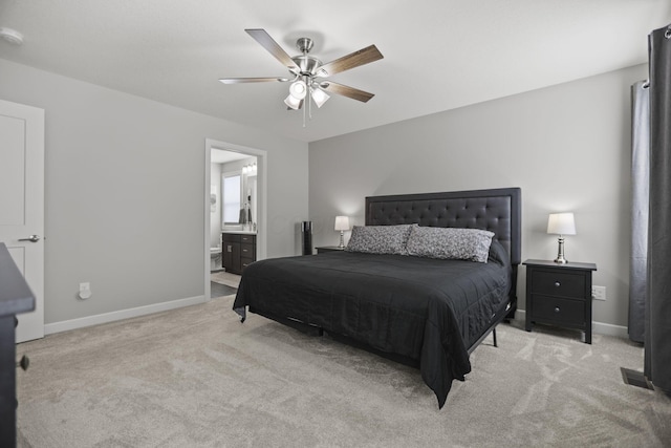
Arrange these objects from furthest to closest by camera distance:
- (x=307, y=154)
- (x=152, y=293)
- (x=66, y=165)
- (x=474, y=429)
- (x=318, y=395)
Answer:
1. (x=307, y=154)
2. (x=152, y=293)
3. (x=66, y=165)
4. (x=318, y=395)
5. (x=474, y=429)

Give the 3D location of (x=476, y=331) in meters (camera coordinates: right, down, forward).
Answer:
(0.99, 0.75, 2.22)

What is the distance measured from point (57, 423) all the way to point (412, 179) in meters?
4.07

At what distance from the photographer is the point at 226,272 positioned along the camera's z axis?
652cm

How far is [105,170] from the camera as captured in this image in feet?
11.0

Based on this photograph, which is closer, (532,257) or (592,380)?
(592,380)

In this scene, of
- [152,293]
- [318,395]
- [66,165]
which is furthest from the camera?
[152,293]

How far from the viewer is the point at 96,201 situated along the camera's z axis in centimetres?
332

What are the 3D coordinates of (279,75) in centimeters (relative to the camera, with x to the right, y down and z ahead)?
(-54, -144, 306)

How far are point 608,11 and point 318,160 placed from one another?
4.05 metres

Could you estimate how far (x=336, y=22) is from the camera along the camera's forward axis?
2.26m

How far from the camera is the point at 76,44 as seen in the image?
8.29 feet

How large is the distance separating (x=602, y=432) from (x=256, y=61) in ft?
11.3

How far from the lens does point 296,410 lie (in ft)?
5.99

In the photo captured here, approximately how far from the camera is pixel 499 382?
2135 mm

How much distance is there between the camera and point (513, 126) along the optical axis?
3525mm

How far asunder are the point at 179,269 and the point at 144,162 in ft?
4.44

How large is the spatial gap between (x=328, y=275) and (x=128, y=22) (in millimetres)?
2326

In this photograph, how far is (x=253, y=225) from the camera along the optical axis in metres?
6.75

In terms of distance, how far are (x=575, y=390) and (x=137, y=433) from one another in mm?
2575

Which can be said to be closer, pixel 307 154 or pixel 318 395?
pixel 318 395

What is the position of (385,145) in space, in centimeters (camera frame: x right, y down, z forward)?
(73, -115, 464)

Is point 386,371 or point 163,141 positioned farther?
point 163,141
